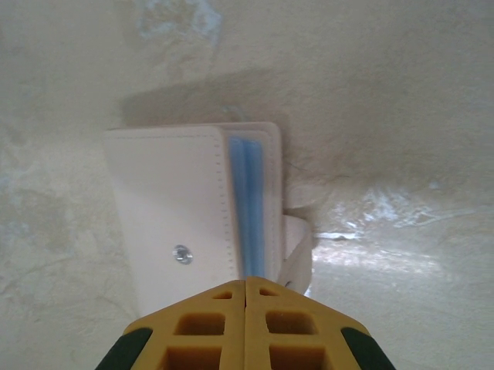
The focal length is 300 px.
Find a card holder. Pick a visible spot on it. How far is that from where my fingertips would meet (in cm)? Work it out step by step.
Where the fingertips would meet: at (247, 292), depth ≈ 9.4 cm
Card holder: at (204, 223), depth ≈ 11.6 cm
Forward = object depth - fingertip depth = 11.6 - 9.4 = 2.2 cm
Right of the fingertips ≈ -1.6 cm
Down from the fingertips ≈ -1.8 cm
Straight-line distance = √(forward² + right² + down²) = √(2.2² + (-1.6)² + (-1.8)²) = 3.3 cm
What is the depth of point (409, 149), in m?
0.12
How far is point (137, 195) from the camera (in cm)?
13.2
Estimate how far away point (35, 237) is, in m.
0.20
